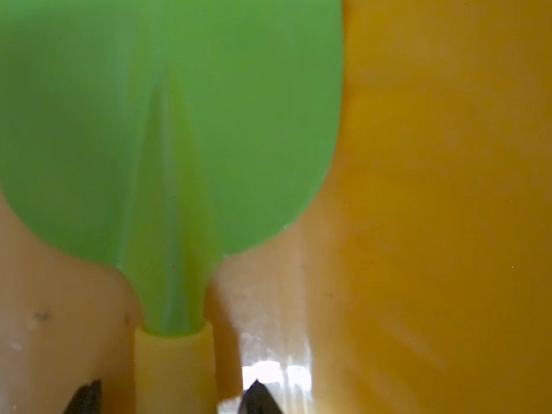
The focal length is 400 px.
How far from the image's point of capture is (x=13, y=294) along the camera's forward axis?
76mm

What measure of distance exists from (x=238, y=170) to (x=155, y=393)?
0.045m

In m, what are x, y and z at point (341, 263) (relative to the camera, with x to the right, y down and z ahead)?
(0.013, 0.012, 0.099)

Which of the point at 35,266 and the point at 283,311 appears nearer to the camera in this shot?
the point at 35,266

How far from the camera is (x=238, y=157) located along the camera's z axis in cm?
8.4

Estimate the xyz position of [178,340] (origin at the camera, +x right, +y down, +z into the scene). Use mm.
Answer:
(-20, 25, 79)

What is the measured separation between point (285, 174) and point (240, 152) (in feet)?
0.037

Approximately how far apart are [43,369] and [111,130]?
0.174ft

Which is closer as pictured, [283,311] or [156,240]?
[156,240]

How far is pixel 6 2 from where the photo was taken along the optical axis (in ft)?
0.206

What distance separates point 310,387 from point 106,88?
0.085 m

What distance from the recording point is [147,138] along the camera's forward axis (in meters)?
0.075

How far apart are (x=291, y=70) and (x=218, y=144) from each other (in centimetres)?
2.1

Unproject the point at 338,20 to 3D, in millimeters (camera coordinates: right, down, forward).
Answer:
(12, -36, 85)

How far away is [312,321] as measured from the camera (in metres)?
0.105

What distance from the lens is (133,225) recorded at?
78mm

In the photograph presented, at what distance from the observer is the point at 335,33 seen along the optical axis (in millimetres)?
86

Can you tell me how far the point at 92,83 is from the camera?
70mm

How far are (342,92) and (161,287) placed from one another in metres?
0.054

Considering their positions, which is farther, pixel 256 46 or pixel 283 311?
pixel 283 311

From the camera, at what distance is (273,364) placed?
10.3cm
